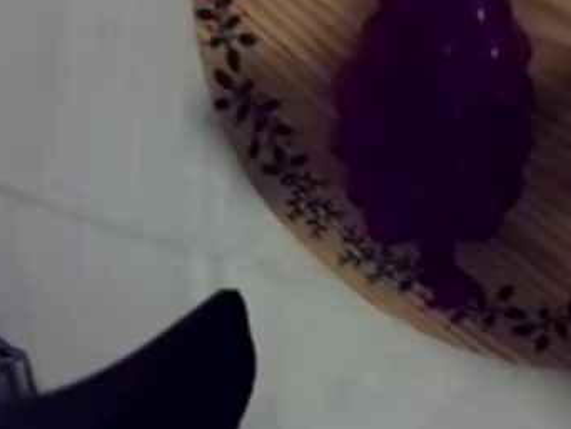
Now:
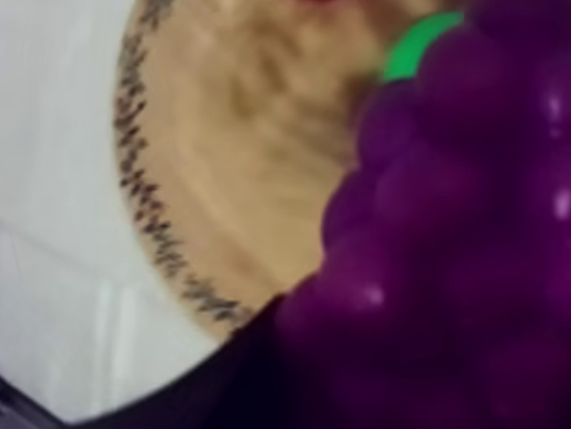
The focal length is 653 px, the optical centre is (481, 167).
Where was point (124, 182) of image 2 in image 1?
[221, 105]
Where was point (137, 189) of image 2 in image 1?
[246, 108]
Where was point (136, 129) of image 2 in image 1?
[234, 20]
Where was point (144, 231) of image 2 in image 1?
[261, 174]
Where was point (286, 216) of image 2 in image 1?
hidden
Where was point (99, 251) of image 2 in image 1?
[180, 214]
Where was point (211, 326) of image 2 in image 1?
[386, 301]
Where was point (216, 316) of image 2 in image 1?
[394, 286]
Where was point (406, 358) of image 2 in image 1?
moved
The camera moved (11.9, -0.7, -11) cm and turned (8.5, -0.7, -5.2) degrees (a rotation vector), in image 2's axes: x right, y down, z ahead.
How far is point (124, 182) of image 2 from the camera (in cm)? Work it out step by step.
Same point in image 1: (221, 105)
Lens distortion: too large to triangulate
Depth by eye: about 35.4 cm
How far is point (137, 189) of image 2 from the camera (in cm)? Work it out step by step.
Same point in image 1: (246, 108)
Lens distortion: too large to triangulate
Depth by eye: about 35.4 cm
